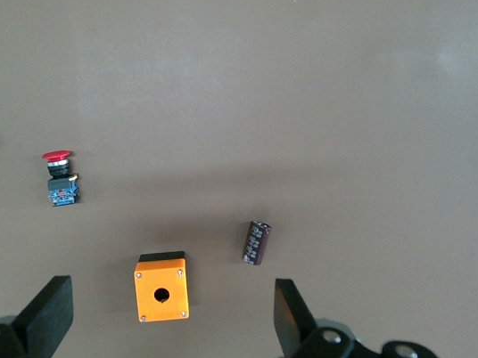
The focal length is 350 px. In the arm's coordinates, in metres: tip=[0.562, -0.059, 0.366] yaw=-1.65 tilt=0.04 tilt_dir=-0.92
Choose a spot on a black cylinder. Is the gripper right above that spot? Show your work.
Black cylinder: pixel (259, 241)
Going straight down, the gripper lands at: (183, 178)
Offset right in the image ~ 0.113 m
Offset up in the image ~ -0.094 m
Image right, in the arm's axes = (cos(yaw), sin(yaw)) = (cos(-1.65), sin(-1.65)) = (-0.079, -0.997)
Image up, in the arm's axes = (-sin(yaw), cos(yaw)) = (0.997, -0.079)
Move = offset right * image right + offset up * image up = 0.113 * (-0.079, -0.997) + (-0.094) * (0.997, -0.079) = (-0.103, -0.105) m
Goal = tip + move = (0.562, -0.059) + (-0.103, -0.105) = (0.459, -0.164) m
Distance to move = sqrt((-0.103)**2 + (-0.105)**2) = 0.147 m
Lined up (within 0.02 m)? 0.147 >= 0.02, so no
